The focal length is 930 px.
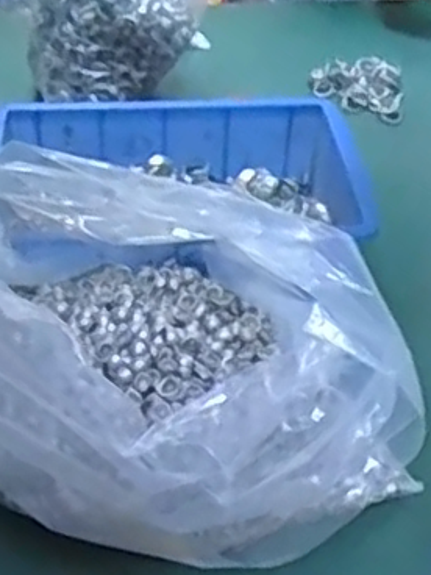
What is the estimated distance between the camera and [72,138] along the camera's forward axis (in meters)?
0.840

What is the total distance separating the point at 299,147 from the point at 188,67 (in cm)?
27.0

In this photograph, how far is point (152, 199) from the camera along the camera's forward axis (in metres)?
0.568

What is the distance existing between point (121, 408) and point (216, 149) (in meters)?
0.398

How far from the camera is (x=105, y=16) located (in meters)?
0.909

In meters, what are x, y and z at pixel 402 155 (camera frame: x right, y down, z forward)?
(0.180, -0.127, 0.936)

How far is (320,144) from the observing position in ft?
2.686

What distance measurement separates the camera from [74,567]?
0.520 meters

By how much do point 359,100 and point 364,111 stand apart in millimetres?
13

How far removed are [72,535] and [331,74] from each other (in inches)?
25.65

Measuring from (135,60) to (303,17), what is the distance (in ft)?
0.824

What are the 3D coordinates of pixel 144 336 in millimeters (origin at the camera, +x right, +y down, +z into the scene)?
(-41, 28, 526)

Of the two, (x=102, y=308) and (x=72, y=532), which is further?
(x=102, y=308)

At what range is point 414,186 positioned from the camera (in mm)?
906

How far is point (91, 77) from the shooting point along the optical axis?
93.8 cm

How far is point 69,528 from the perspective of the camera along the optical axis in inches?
19.89

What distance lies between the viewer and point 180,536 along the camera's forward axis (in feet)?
1.576

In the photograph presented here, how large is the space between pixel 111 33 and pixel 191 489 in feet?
1.887

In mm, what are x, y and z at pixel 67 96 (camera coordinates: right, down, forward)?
(-150, -193, 946)
